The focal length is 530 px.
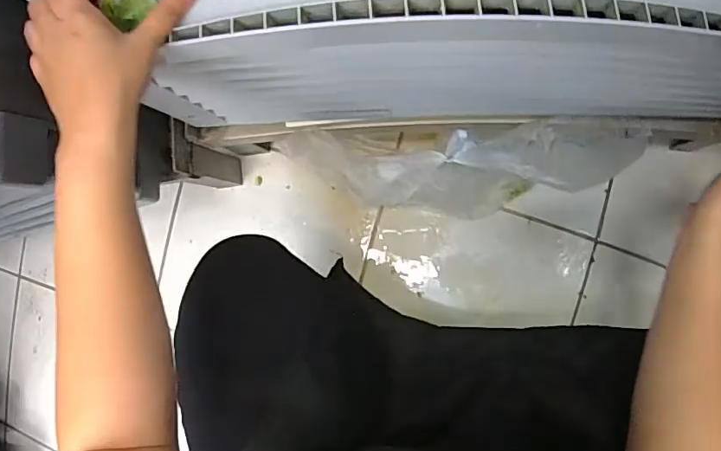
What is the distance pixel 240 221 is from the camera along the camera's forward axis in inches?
30.04

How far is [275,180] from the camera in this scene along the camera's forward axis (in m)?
0.758

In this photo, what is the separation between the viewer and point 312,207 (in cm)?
74.9

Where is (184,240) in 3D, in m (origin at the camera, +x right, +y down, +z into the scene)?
(-0.265, 0.017, 0.775)

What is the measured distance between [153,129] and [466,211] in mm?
407

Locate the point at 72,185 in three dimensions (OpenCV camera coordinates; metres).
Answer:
(-0.162, -0.029, 0.271)

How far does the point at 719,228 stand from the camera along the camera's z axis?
0.349m

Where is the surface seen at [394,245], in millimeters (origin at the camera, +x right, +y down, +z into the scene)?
(47, 27, 732)

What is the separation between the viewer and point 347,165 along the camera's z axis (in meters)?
0.608

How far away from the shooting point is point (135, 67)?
28.4cm

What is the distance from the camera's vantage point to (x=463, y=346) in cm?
50.0

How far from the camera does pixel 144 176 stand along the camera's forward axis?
1.748 ft

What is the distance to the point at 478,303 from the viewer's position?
708mm

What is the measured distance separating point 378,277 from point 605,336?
1.065ft
